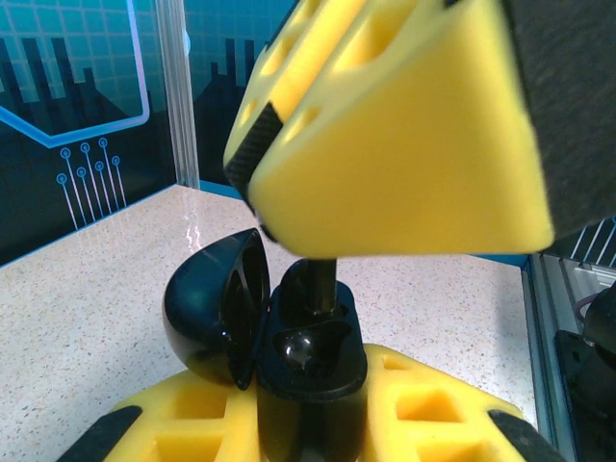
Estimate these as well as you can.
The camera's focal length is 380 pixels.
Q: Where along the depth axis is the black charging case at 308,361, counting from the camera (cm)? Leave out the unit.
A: 7
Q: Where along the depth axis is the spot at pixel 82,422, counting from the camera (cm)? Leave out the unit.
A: 34
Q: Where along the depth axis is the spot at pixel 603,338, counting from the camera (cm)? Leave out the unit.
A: 32
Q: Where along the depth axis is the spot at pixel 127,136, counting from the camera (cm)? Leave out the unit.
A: 72
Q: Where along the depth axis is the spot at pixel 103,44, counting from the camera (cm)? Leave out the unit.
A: 63
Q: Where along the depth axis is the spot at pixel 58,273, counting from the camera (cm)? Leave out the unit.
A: 53
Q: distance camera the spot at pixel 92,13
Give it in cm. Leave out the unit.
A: 60
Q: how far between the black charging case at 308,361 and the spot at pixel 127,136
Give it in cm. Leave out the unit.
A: 76
